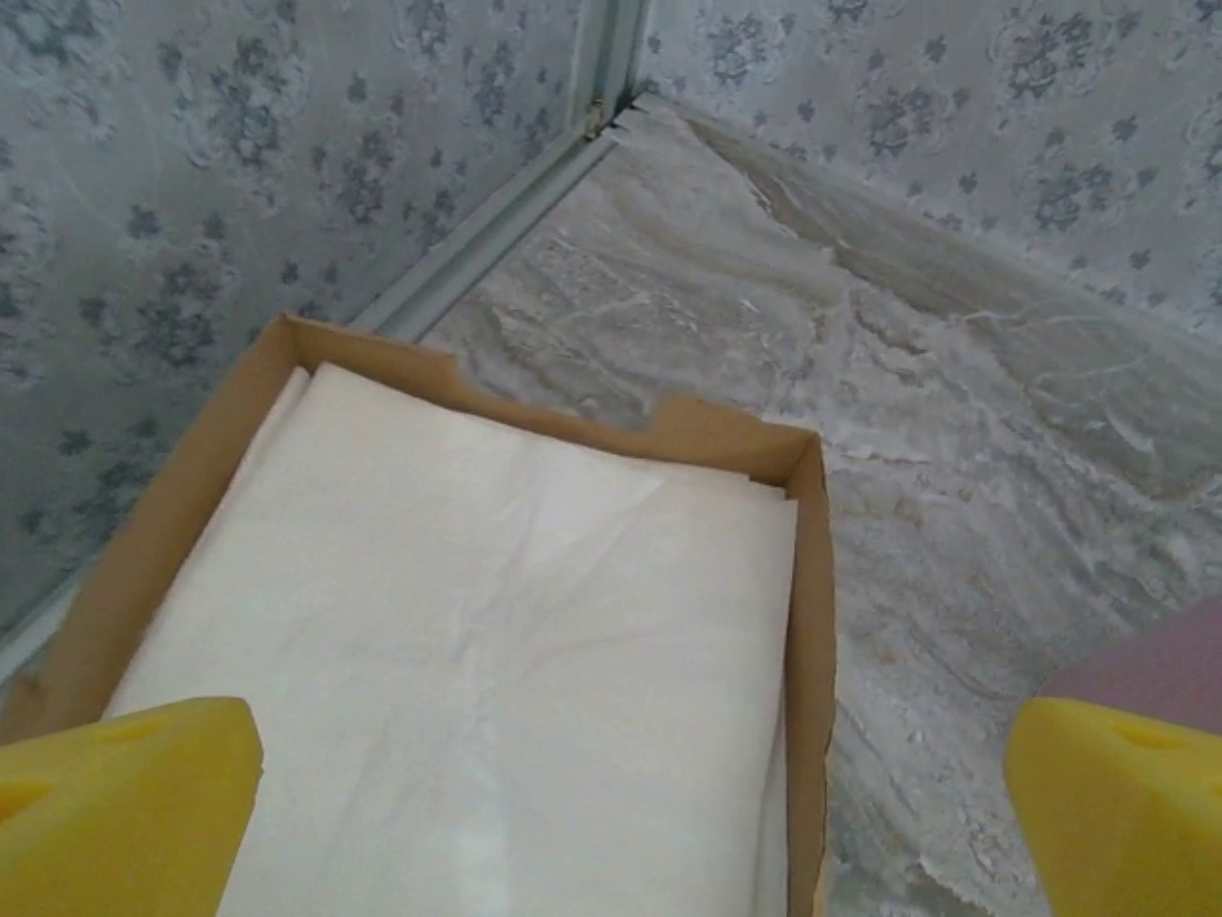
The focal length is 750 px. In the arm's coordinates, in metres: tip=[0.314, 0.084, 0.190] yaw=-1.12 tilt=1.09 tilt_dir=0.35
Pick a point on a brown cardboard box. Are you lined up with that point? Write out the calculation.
Brown cardboard box: at (812, 629)
Going straight down, the gripper lands at: (541, 886)
Offset right in the image ≈ 0.086 m
Offset up in the image ≈ 0.078 m
Image right, in the arm's axes = (cos(yaw), sin(yaw)) = (cos(-1.12), sin(-1.12)) = (0.436, -0.900)
Image up, in the arm's axes = (-sin(yaw), cos(yaw)) = (0.900, 0.436)
Move = offset right × image right + offset up × image up = 0.086 × (0.436, -0.900) + 0.078 × (0.900, 0.436) = (0.108, -0.043) m
Goal = tip + move = (0.314, 0.084) + (0.108, -0.043) = (0.422, 0.041) m
Distance to move = √(0.108² + (-0.043)²) = 0.116 m
Lined up (within 0.02 m)? 0.116 ≥ 0.02, so no
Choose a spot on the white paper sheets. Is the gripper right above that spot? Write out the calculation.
White paper sheets: at (478, 650)
Going straight down, the gripper lands at: (541, 886)
Offset right in the image ≈ -0.025 m
Offset up in the image ≈ 0.069 m
Image right, in the arm's axes = (cos(yaw), sin(yaw)) = (cos(-1.12), sin(-1.12)) = (0.436, -0.900)
Image up, in the arm's axes = (-sin(yaw), cos(yaw)) = (0.900, 0.436)
Move = offset right × image right + offset up × image up = -0.025 × (0.436, -0.900) + 0.069 × (0.900, 0.436) = (0.051, 0.053) m
Goal = tip + move = (0.314, 0.084) + (0.051, 0.053) = (0.365, 0.137) m
Distance to move = √(0.051² + 0.053²) = 0.074 m
Lined up (within 0.02 m)? 0.074 ≥ 0.02, so no
